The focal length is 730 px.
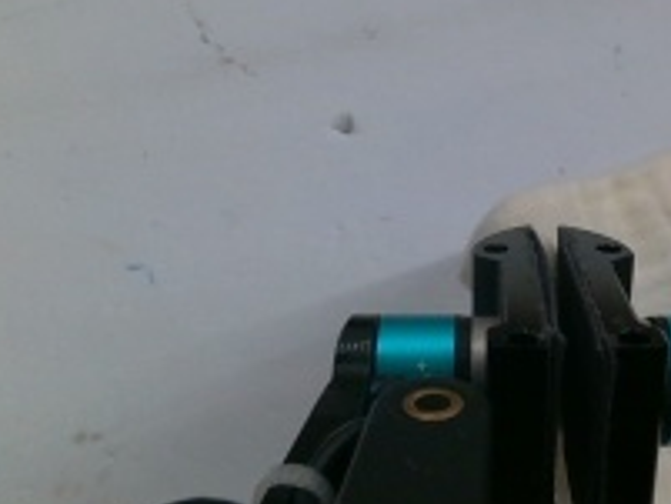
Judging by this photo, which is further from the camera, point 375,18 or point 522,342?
point 375,18

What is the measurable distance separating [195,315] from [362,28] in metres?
0.094

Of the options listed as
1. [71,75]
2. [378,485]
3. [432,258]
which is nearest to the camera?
[378,485]

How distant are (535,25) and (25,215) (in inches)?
5.50

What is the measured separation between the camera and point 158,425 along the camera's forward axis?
14.1cm

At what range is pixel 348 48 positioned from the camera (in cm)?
19.6

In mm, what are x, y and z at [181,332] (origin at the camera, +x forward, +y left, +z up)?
(151, 29, -16)

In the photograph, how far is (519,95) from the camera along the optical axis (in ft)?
0.618

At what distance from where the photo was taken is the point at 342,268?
0.159 metres

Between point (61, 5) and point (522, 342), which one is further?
point (61, 5)

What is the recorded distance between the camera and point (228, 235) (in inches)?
6.44

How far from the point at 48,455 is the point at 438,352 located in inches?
3.39

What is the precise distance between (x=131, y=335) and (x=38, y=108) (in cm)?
6.4

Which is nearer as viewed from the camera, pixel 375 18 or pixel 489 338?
pixel 489 338

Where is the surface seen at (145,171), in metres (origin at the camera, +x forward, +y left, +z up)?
(0.172, 0.041, 0.018)

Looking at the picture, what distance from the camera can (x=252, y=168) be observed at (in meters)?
0.173

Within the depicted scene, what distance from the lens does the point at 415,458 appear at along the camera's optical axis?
6.3 centimetres

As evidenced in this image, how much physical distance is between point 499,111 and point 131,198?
0.298 feet

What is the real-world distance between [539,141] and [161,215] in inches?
3.61

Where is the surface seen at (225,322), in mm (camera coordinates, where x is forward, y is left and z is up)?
(152, 21, -14)

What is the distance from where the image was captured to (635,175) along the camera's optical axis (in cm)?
16.5

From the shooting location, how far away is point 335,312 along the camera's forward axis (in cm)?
15.4

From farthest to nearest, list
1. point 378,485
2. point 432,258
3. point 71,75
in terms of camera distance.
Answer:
point 71,75, point 432,258, point 378,485
